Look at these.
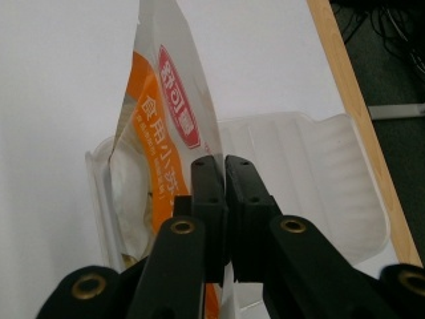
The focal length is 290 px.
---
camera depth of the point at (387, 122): 1.51m
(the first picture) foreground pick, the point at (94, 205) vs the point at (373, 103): the point at (94, 205)
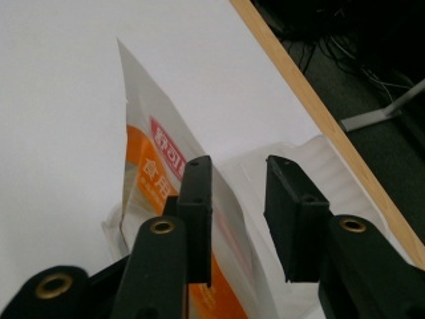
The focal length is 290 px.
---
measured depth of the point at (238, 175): 0.36m
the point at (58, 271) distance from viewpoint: 0.06m
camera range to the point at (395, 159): 1.56m
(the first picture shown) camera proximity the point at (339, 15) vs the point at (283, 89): the point at (283, 89)
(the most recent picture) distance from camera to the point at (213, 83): 0.42m
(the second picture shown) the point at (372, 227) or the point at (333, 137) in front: the point at (372, 227)
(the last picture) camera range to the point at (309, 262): 0.08m
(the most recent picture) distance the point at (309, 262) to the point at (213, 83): 0.37m
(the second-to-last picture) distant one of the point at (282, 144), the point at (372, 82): the point at (372, 82)
